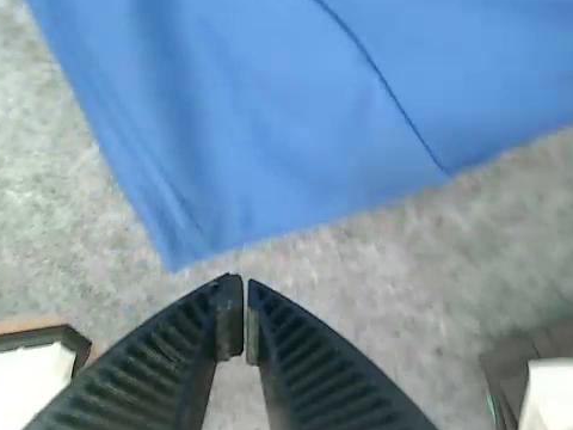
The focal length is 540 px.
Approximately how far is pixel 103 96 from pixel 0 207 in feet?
0.197

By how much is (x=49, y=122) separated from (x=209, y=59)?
58 millimetres

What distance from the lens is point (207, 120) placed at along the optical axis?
6.87 inches

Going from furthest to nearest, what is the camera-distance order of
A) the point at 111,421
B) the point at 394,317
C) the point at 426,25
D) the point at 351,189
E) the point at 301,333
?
the point at 394,317 > the point at 351,189 > the point at 426,25 > the point at 301,333 > the point at 111,421

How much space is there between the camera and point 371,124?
0.572 feet

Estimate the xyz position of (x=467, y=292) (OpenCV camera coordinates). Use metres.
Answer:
(0.069, 0.029, 0.206)

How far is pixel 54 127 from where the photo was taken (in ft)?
0.580

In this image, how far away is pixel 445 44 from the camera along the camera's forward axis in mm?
161

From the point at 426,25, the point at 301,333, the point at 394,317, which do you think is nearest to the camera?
the point at 301,333

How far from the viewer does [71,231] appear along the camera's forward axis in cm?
19.7

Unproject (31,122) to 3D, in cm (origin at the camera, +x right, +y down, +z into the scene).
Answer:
(-8.4, -3.0, 17.6)

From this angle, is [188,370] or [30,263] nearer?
[188,370]

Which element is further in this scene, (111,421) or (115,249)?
(115,249)

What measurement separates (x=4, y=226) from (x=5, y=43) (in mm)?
68

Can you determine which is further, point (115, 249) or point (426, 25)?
point (115, 249)

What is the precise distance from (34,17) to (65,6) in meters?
0.010

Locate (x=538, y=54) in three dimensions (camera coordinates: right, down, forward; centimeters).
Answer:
(7.6, -4.8, 16.2)

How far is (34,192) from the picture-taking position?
0.621ft

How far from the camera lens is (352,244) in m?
0.196

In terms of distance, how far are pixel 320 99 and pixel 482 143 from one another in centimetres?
5.5

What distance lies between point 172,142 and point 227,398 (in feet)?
0.388

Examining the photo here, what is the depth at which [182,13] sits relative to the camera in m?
0.158

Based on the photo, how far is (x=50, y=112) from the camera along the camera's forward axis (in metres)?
0.174
